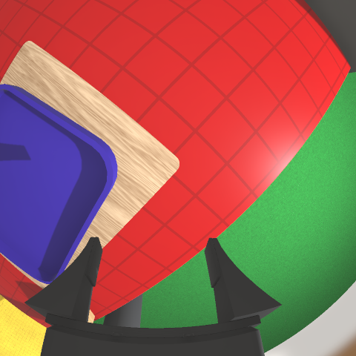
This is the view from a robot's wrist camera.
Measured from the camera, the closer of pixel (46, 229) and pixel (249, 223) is pixel (46, 229).
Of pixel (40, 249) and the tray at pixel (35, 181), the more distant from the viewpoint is pixel (40, 249).
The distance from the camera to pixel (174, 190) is 24.2 cm.
